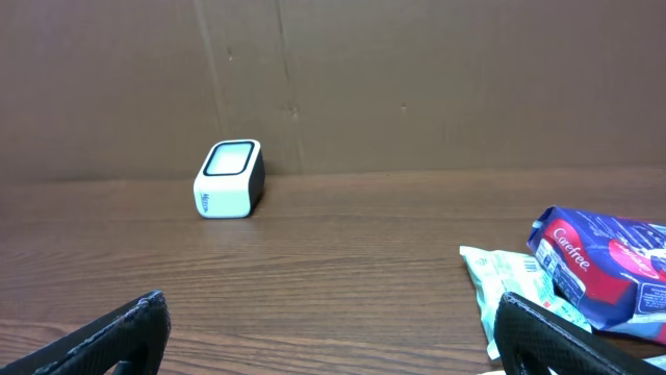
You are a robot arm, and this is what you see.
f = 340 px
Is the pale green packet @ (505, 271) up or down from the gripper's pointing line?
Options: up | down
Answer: down
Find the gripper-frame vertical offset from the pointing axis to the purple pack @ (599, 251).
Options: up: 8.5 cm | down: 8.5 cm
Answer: down: 8.5 cm
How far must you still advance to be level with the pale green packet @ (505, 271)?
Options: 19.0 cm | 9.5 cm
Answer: 19.0 cm
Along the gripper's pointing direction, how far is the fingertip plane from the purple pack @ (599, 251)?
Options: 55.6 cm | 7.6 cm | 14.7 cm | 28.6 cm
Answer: 14.7 cm
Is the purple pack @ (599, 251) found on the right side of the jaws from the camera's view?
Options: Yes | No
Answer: Yes
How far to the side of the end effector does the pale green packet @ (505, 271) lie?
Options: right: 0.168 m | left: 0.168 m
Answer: right: 0.168 m
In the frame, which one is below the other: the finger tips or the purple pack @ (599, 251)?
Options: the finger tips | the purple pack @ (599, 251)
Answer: the finger tips
